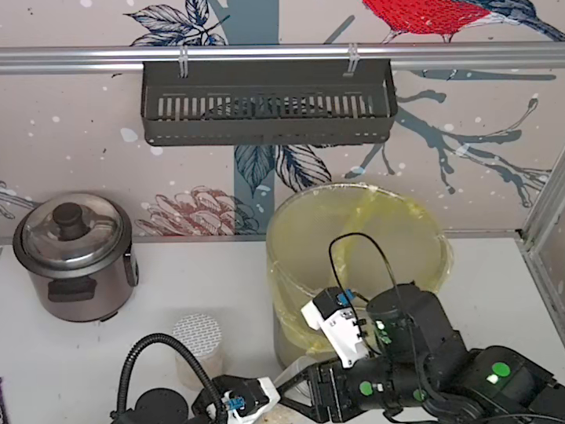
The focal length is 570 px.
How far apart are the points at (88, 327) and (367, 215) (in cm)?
55.5
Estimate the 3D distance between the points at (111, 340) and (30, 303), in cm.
19.4
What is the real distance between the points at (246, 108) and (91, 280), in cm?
43.3
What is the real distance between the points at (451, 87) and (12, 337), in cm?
92.8
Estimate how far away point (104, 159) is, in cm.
113.9
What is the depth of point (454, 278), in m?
0.833
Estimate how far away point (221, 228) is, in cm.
127.3
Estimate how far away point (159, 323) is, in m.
1.098
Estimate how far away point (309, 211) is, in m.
0.922
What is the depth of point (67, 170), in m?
1.153
